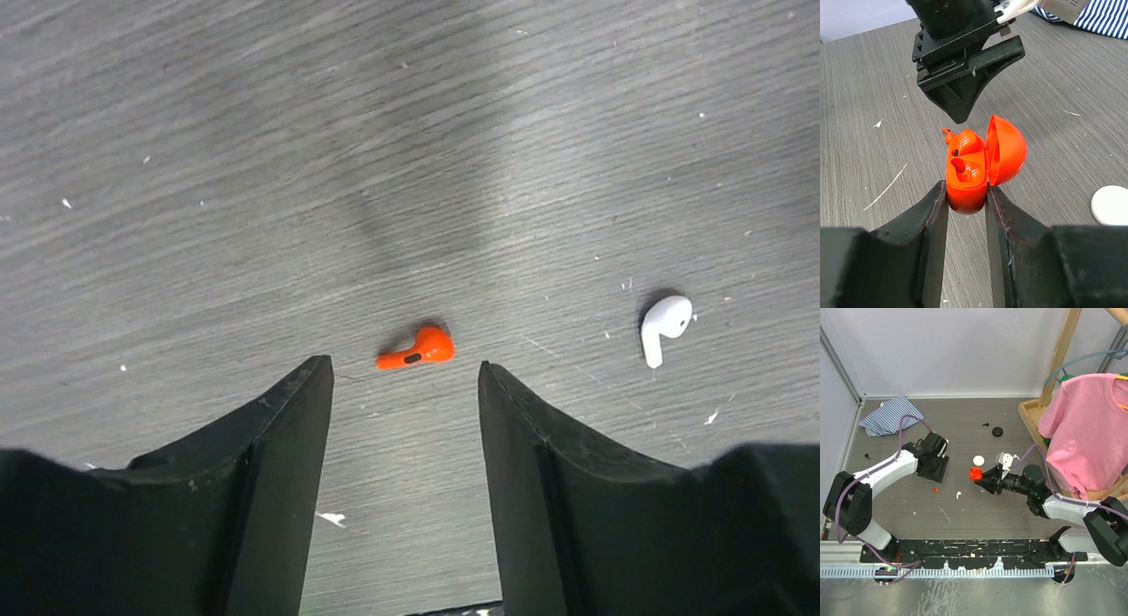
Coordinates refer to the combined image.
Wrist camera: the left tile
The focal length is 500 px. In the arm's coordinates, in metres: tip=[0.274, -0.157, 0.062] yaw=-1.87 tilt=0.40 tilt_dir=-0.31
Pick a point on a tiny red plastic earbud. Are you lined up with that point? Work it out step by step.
Tiny red plastic earbud: at (420, 348)
Where the gripper would land: (404, 294)
Error right in the image ≈ 0.006 m
Error up in the image ≈ -0.020 m
Image right, in the arm's axes = (cos(yaw), sin(yaw)) = (cos(-1.87), sin(-1.87)) = (-0.295, -0.956)
Image up, in the arm's axes = (-sin(yaw), cos(yaw)) = (0.956, -0.295)
Move = error right × image right + error up × image up = 0.006 × (-0.295, -0.956) + (-0.020) × (0.956, -0.295) = (-0.021, 0.000) m
New position = tip + move = (0.274, -0.157) + (-0.021, 0.000) = (0.253, -0.157) m
Distance to move = √((-0.021)² + 0.000²) = 0.021 m
Lined up (within 0.02 m)? 0.021 ≥ 0.02, so no
